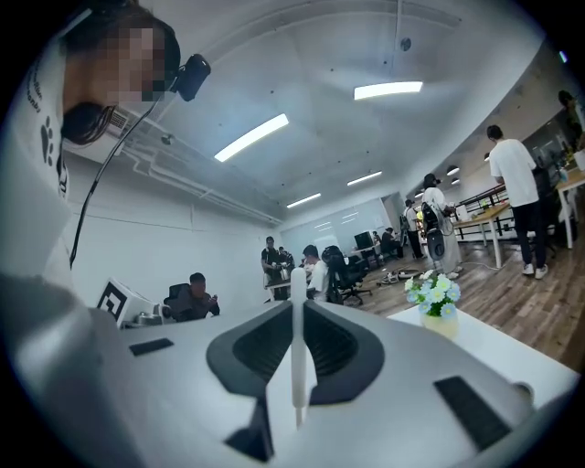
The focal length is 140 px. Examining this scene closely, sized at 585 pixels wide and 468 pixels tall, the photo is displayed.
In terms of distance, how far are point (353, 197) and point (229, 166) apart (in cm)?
425.1

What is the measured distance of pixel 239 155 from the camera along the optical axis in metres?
2.89

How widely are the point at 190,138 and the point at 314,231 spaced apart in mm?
4594

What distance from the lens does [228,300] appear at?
2.65 meters

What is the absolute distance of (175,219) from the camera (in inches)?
81.22

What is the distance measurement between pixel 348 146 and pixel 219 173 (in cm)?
368.8

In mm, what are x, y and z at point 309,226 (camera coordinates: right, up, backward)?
(398, 258, -5301)

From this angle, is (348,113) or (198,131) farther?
(348,113)

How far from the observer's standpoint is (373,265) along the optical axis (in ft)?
13.61

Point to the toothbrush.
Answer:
(297,366)

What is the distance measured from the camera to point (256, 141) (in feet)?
8.69

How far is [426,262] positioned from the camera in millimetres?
2512

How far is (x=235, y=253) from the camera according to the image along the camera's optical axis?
3.37 meters

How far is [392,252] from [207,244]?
17.806ft

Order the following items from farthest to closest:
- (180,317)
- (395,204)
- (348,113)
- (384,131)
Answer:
1. (395,204)
2. (384,131)
3. (348,113)
4. (180,317)

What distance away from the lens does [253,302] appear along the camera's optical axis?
3329 millimetres

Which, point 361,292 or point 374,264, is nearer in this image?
point 361,292

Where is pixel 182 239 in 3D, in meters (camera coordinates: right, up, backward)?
(-2.158, -0.113, -2.108)
